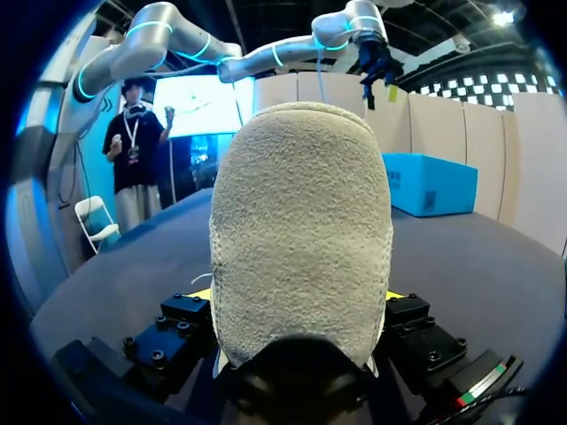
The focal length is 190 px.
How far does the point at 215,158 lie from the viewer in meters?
1.95

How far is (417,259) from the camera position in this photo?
0.644 ft

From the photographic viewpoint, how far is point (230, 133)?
5.321 feet

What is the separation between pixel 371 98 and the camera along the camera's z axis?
15.11 inches

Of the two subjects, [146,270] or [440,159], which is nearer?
[146,270]

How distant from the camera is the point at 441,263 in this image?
18.0 cm

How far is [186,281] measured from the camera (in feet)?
0.53

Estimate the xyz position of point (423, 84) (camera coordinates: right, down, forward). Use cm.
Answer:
(365.5, -384.8, 338.1)

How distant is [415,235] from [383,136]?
1.81 metres

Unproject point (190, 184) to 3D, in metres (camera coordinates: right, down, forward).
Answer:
(-1.215, -0.383, 1.872)

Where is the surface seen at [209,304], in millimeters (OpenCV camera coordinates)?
(-44, 44, 80)

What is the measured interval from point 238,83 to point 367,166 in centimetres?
203.3

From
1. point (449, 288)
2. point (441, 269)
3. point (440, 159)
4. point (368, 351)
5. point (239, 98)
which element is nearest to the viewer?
point (368, 351)

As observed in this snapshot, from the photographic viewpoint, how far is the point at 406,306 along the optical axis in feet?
0.23

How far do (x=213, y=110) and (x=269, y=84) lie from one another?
2.220ft

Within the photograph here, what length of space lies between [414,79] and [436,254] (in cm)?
641.9

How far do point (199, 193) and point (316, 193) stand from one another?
2.505 ft

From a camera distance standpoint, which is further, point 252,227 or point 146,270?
point 146,270

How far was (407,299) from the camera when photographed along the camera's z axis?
0.250 ft

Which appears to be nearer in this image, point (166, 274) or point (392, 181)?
point (166, 274)

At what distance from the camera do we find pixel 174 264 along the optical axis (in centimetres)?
19.1

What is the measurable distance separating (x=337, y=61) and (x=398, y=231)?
571.8cm

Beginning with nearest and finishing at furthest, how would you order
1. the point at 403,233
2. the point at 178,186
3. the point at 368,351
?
the point at 368,351 < the point at 403,233 < the point at 178,186
